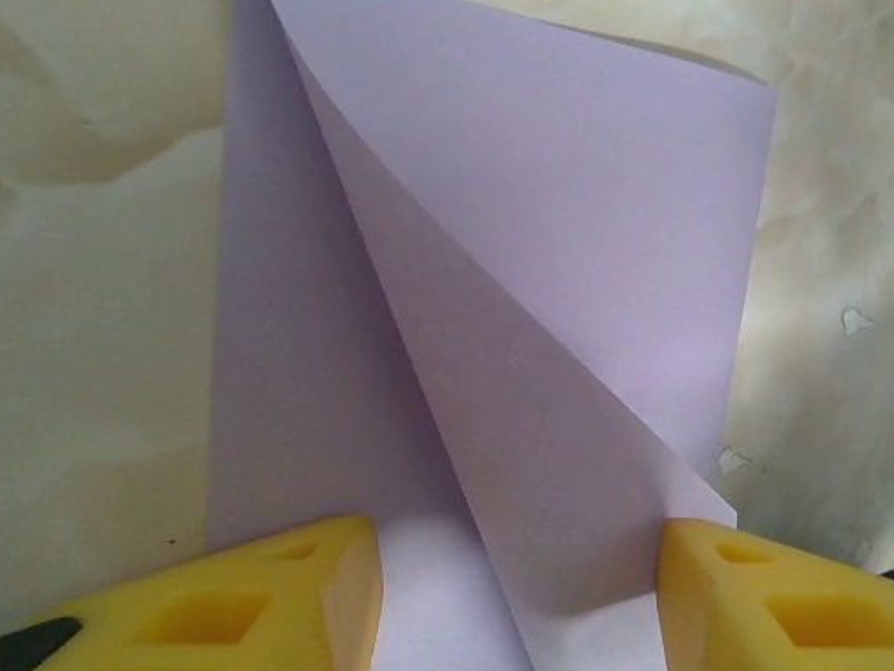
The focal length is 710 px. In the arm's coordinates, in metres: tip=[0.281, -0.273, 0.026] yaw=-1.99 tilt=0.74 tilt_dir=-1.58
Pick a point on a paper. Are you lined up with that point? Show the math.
Paper: at (491, 209)
Spot straight below the gripper: (495, 538)
Gap right in the image ≈ 0.004 m
Gap up in the image ≈ 0.045 m
Image right, in the arm's axes = (cos(yaw), sin(yaw)) = (cos(-1.99), sin(-1.99)) = (-0.407, -0.913)
Image up, in the arm's axes = (-sin(yaw), cos(yaw)) = (0.913, -0.407)
Move = gap right × image right + gap up × image up = 0.004 × (-0.407, -0.913) + 0.045 × (0.913, -0.407) = (0.039, -0.022) m
New position = tip + move = (0.281, -0.273) + (0.039, -0.022) = (0.320, -0.295) m
Length of the move = √(0.039² + (-0.022)²) = 0.045 m
Lined up (within 0.02 m)? 0.045 ≥ 0.02, so no
